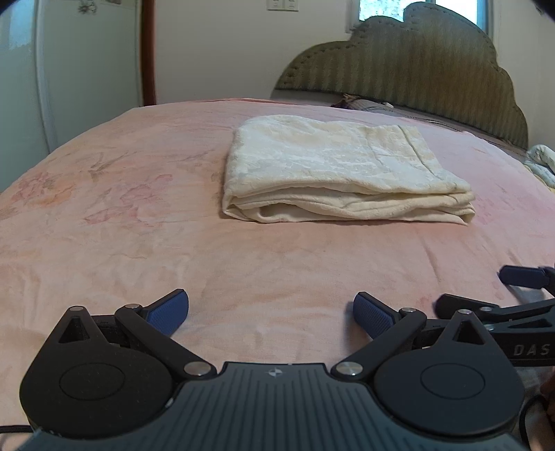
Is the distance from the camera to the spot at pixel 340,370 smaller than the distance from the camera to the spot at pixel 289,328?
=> yes
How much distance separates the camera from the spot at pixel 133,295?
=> 13.6 cm, roughly.
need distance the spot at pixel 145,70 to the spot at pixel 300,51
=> They're about 86.9 cm apart.
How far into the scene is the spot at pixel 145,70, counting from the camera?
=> The camera is 112.4 cm from the spot at pixel 145,70.
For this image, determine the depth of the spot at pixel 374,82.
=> It's 118.6 cm away.
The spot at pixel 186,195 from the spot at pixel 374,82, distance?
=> About 139.2 cm.
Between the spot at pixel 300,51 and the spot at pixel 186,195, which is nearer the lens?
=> Should be the spot at pixel 186,195.
